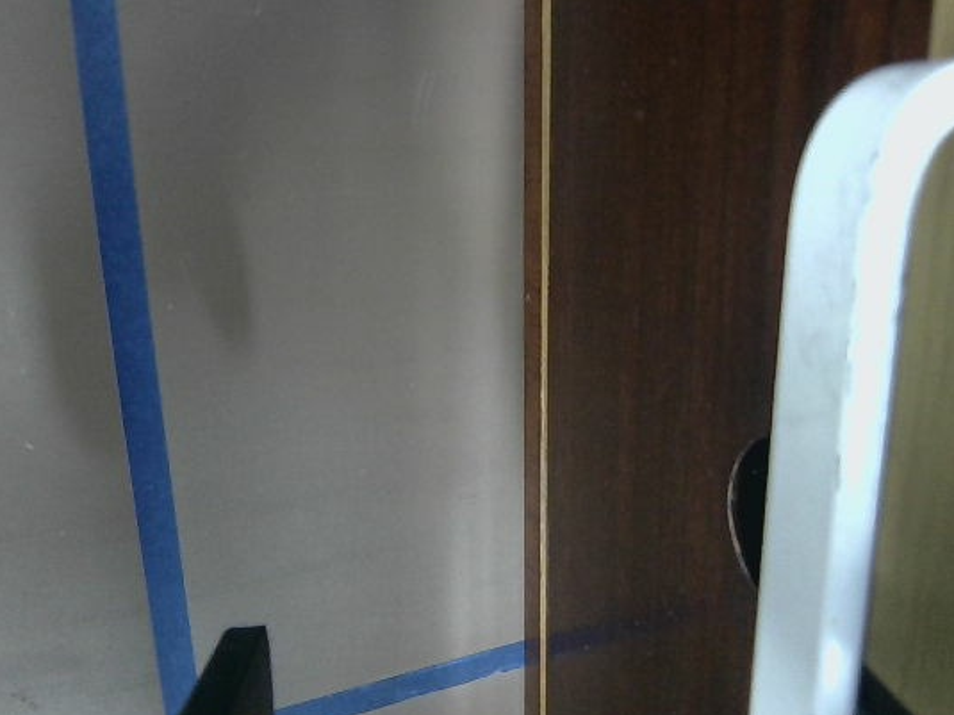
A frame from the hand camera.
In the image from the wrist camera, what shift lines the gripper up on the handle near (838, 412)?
right by 0.038 meters / up by 0.054 meters
